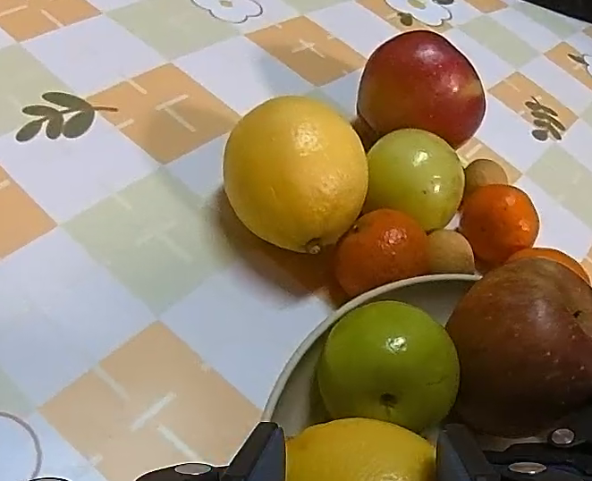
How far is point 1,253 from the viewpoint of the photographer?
22.8cm

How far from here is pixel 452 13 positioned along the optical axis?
1.546 ft

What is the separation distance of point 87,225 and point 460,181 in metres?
0.152

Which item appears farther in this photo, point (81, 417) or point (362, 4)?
point (362, 4)

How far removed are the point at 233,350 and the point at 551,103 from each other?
30.7cm

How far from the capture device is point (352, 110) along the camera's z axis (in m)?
0.347

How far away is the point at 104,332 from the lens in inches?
8.76

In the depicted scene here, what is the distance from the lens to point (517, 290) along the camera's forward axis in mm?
212

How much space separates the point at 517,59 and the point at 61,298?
0.366m

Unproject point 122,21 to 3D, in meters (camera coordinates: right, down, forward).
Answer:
(-0.094, -0.117, 0.338)

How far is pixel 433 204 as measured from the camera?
0.268m

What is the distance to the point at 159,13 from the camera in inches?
13.88

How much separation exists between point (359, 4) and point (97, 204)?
0.257 meters

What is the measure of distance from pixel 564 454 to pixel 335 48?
275mm

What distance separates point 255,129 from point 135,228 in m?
0.060

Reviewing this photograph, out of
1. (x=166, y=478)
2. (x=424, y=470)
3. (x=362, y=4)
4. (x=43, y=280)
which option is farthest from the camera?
(x=362, y=4)

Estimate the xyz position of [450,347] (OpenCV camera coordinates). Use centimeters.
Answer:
(5.0, 3.4, 21.1)

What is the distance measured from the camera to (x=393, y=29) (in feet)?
1.388

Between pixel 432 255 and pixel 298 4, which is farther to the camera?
pixel 298 4

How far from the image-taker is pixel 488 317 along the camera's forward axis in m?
0.211

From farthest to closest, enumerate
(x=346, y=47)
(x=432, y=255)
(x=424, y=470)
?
(x=346, y=47)
(x=432, y=255)
(x=424, y=470)

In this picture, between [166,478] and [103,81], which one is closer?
[166,478]

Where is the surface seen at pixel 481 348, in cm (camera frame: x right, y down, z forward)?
(6.0, 3.5, 21.0)
